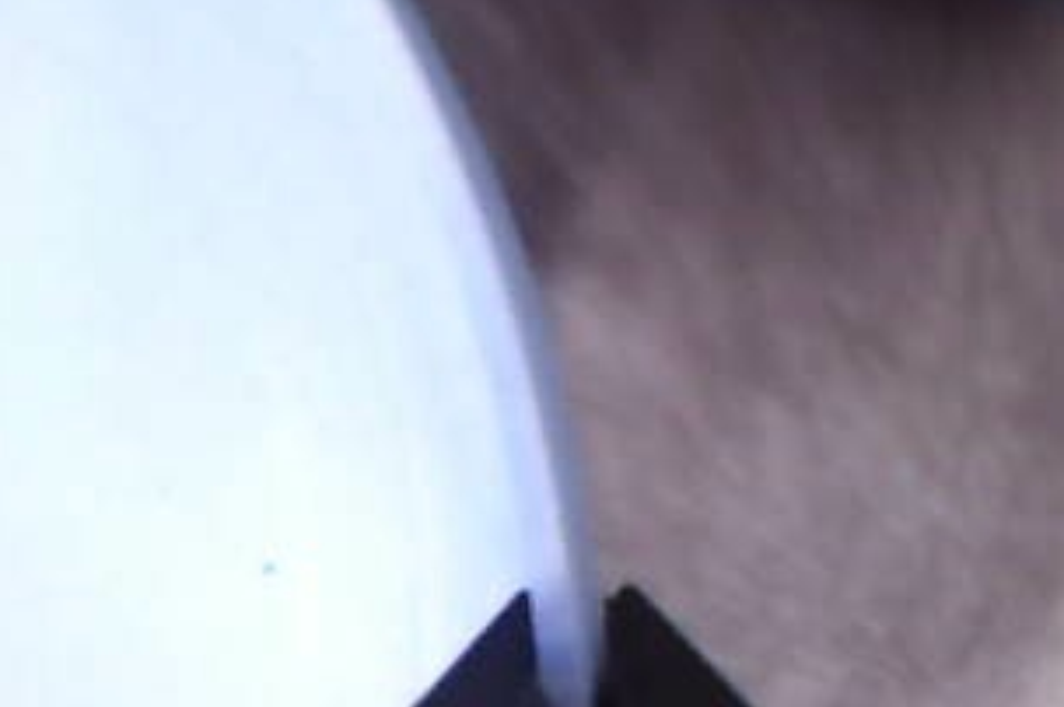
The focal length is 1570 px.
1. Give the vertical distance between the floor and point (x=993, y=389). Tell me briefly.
It's 0.000m up.
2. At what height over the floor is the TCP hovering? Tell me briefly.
The tips are 0.052m up.
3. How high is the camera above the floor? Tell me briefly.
The camera is at 0.159m.
